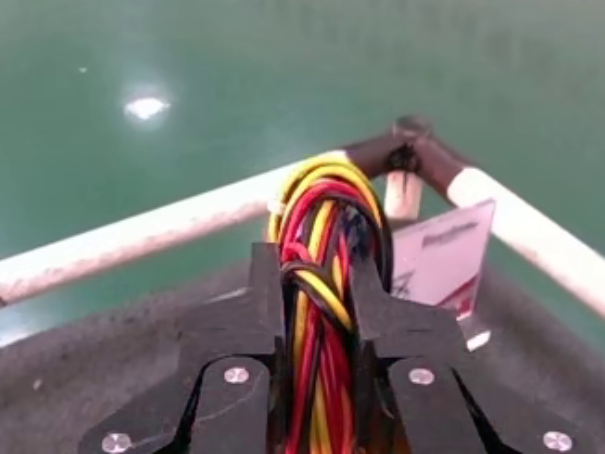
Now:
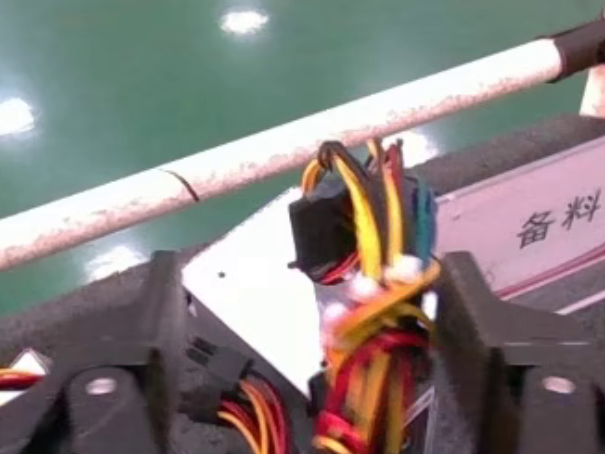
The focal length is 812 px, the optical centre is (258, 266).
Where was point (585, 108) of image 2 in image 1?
[387, 210]
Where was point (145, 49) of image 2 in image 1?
[36, 135]
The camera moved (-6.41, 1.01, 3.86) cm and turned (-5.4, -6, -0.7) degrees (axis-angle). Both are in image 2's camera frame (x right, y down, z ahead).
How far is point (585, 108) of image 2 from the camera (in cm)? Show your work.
Match in image 1: (387, 210)
Lens distortion: small
Corrected for the turn = (387, 210) rotated by (5.4, 6, 0.7) degrees = (479, 132)
Disparity in x = 479 − 585 = -106 px
Pixels from centre = 479 − 258 = 221 px
Depth = (focal length × move right − pixels from centre × move ahead) ÷ disparity = (812 × (-6.41) − 221 × 3.86) ÷ (-106) = (-5204.92 − 853.06) ÷ (-106) = -6057.98 ÷ (-106) = 57.2 cm
